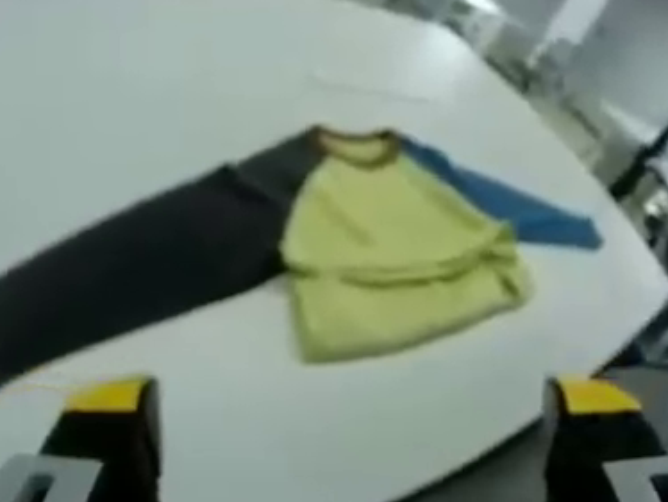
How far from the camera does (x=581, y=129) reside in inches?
138.32

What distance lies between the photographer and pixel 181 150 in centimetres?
38.9

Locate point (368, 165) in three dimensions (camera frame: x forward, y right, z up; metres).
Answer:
(0.478, 0.045, 0.110)

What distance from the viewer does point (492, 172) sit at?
595mm

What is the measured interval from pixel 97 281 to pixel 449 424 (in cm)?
32.2

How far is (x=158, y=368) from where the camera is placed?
0.252m

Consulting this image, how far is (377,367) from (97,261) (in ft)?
0.844

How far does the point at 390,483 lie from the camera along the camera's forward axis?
0.832 feet

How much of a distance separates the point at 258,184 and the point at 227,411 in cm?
23.7

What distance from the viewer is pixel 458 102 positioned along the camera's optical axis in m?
0.744

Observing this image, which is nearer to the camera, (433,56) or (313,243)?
(313,243)

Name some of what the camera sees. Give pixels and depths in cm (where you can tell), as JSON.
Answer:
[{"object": "blue sleeve", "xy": [504, 202], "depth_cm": 54.6}, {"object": "white round table", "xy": [31, 74]}, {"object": "dark grey sleeve", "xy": [111, 274], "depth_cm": 27.8}]

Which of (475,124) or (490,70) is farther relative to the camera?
(490,70)

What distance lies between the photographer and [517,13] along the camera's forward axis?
346.8 cm

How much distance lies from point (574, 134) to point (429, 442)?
404.6cm

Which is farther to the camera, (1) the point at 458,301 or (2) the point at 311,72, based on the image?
(2) the point at 311,72

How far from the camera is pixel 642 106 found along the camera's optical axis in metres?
3.024

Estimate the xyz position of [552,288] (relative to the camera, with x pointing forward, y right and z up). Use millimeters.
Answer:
(464, 302, -57)
